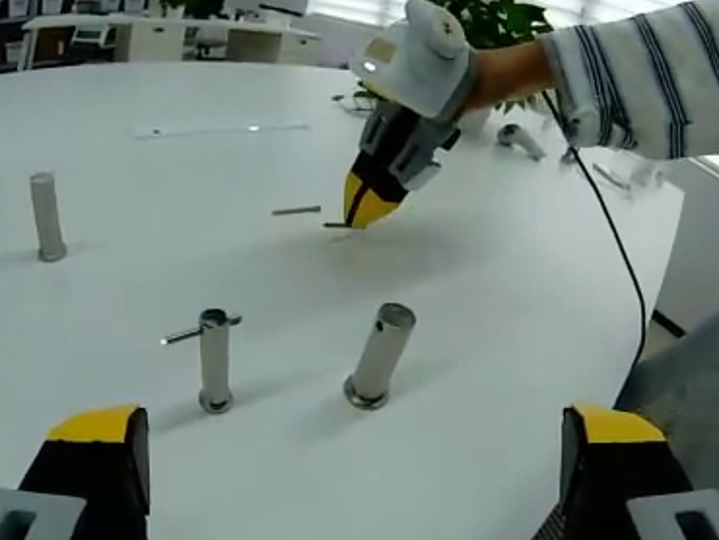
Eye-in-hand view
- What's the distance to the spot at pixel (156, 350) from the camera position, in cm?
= 22.2
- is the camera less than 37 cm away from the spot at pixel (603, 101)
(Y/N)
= Y
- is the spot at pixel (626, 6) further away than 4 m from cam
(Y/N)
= N
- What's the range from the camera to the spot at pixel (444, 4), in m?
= 0.772
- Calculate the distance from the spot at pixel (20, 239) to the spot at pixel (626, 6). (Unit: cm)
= 277.2
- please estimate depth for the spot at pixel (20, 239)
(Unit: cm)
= 25.3
